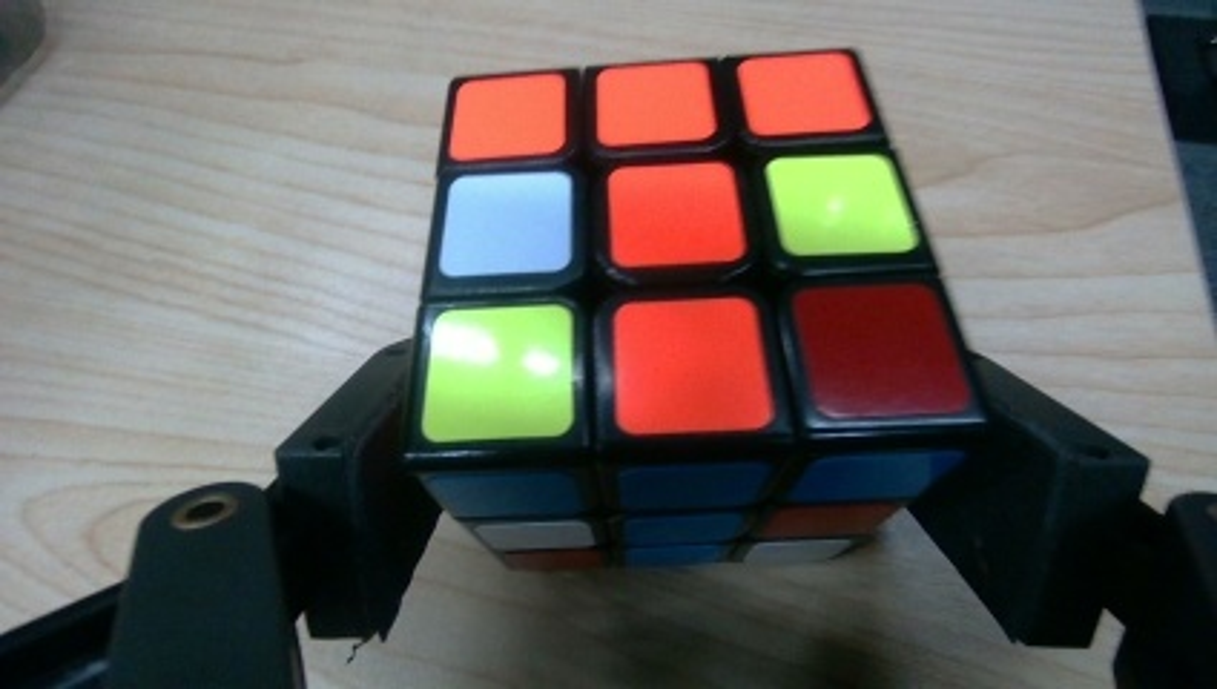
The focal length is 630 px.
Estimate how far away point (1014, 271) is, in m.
0.132
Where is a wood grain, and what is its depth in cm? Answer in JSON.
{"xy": [222, 124], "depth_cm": 16.9}
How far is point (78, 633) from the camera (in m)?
0.055
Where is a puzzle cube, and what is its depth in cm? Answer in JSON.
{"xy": [696, 400], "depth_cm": 5.6}
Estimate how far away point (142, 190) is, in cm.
15.8
